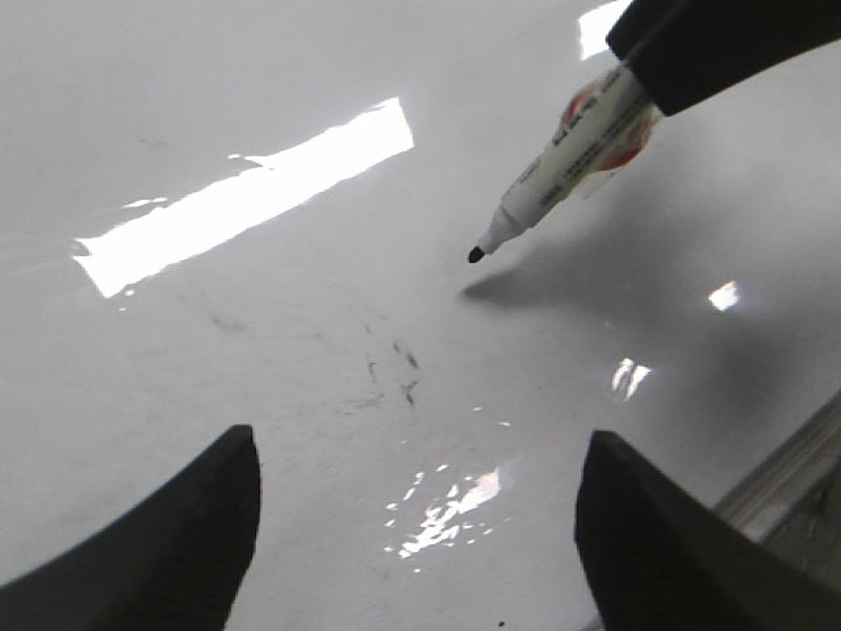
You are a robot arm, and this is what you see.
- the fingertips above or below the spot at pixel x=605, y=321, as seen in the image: below
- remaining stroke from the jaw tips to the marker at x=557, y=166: 0.106 metres
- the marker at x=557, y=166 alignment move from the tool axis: 0.045 metres to the right, 0.037 metres up
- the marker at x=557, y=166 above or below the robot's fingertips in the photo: above
